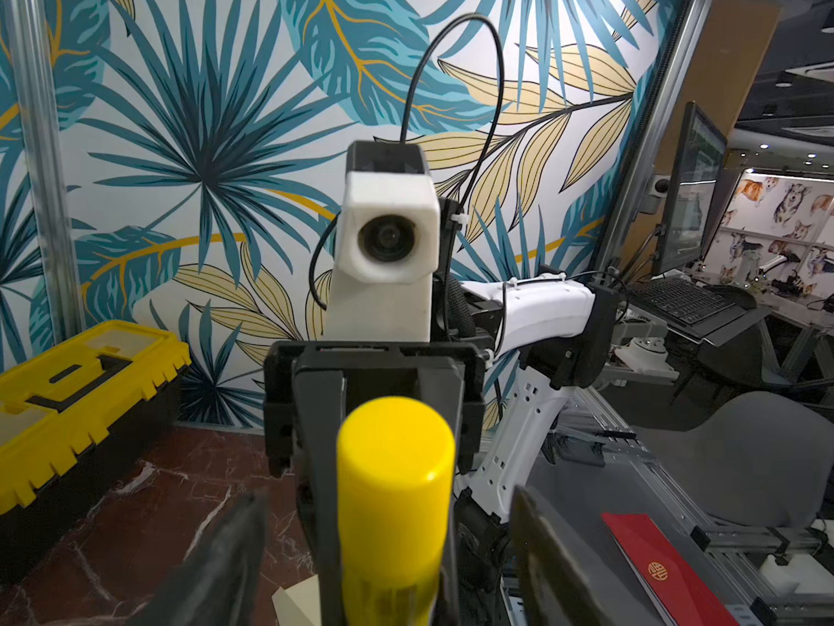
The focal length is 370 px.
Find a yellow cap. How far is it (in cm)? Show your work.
Pixel: (397, 438)
Endpoints: (338, 508), (449, 508)
Size in the image = 449 − 338 = 111 px
Real size ≈ 2.3 cm
Depth = focal length × real size / size in the image = 370 × 2.3 / 111 = 7.7 cm
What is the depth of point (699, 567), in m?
0.650
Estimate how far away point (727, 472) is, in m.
1.014
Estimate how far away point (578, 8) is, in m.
0.604
